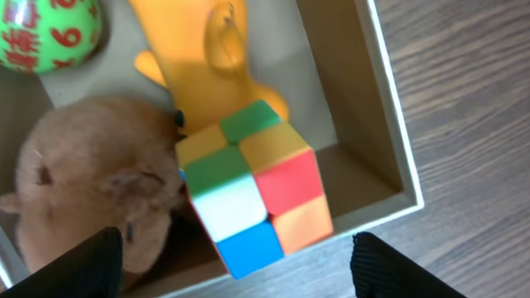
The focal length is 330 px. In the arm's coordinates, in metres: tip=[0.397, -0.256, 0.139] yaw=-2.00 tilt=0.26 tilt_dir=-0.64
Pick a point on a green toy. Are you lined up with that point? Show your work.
Green toy: at (28, 5)
Spot straight below the gripper: (232, 201)
Offset right in the image ≈ -0.095 m
Offset up in the image ≈ 0.078 m
Image right, in the arm's axes = (cos(yaw), sin(yaw)) = (cos(-2.00), sin(-2.00)) = (-0.416, -0.909)
Image up, in the arm's axes = (-sin(yaw), cos(yaw)) = (0.909, -0.416)
Move = offset right × image right + offset up × image up = -0.095 × (-0.416, -0.909) + 0.078 × (0.909, -0.416) = (0.110, 0.054) m
Goal = tip + move = (0.397, -0.256) + (0.110, 0.054) = (0.507, -0.202) m
Distance to move = √(0.110² + 0.054²) = 0.123 m
Lined up (within 0.02 m)? 0.123 ≥ 0.02, so no
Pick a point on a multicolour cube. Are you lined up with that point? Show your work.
Multicolour cube: at (245, 158)
Spot straight below the gripper: (232, 201)
Offset right in the image ≈ 0.005 m
Offset up in the image ≈ 0.015 m
Image right, in the arm's axes = (cos(yaw), sin(yaw)) = (cos(-2.00), sin(-2.00)) = (-0.416, -0.909)
Image up, in the arm's axes = (-sin(yaw), cos(yaw)) = (0.909, -0.416)
Move = offset right × image right + offset up × image up = 0.005 × (-0.416, -0.909) + 0.015 × (0.909, -0.416) = (0.012, -0.011) m
Goal = tip + move = (0.397, -0.256) + (0.012, -0.011) = (0.409, -0.267) m
Distance to move = √(0.012² + (-0.011)²) = 0.016 m
Lined up (within 0.02 m)? 0.016 < 0.02, so yes
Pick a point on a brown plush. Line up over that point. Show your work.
Brown plush: at (98, 175)
Spot straight below the gripper: (232, 201)
Offset right in the image ≈ -0.058 m
Offset up in the image ≈ 0.003 m
Image right, in the arm's axes = (cos(yaw), sin(yaw)) = (cos(-2.00), sin(-2.00)) = (-0.416, -0.909)
Image up, in the arm's axes = (-sin(yaw), cos(yaw)) = (0.909, -0.416)
Move = offset right × image right + offset up × image up = -0.058 × (-0.416, -0.909) + 0.003 × (0.909, -0.416) = (0.027, 0.051) m
Goal = tip + move = (0.397, -0.256) + (0.027, 0.051) = (0.424, -0.205) m
Distance to move = √(0.027² + 0.051²) = 0.058 m
Lined up before moving (within 0.02 m)? 0.058 ≥ 0.02, so no
